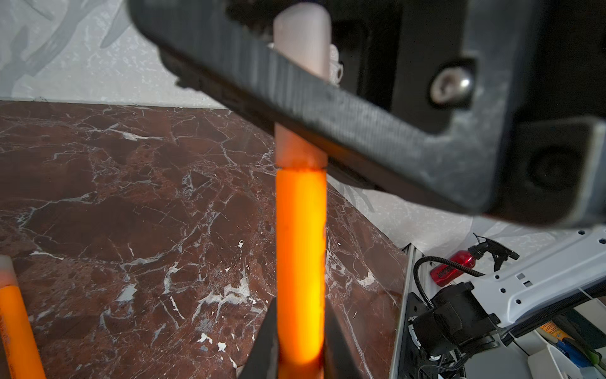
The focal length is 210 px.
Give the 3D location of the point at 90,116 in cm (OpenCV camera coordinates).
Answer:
(-39.3, -12.5, 39.3)

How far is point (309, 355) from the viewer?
2.54 inches

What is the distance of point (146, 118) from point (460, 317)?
69.3cm

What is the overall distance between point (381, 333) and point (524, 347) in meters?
0.520

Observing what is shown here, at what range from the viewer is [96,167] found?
333mm

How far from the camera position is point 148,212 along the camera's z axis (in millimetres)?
325

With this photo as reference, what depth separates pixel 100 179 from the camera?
1.059ft

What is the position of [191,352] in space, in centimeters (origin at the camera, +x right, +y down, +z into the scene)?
(-12.4, 17.2, 23.9)

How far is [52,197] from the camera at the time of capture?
27.4 cm

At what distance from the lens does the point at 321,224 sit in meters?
0.060

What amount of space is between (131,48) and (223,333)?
546mm

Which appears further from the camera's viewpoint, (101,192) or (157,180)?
(157,180)

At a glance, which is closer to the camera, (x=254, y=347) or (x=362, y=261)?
(x=254, y=347)

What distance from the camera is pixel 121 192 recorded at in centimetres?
32.4

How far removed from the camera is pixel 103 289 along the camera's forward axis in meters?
0.238

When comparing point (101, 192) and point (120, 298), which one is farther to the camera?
point (101, 192)

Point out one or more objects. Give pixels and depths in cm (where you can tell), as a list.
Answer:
- pinkish pen cap [300,144]
- orange pen [300,245]: 5.9 cm

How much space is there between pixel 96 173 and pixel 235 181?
225mm
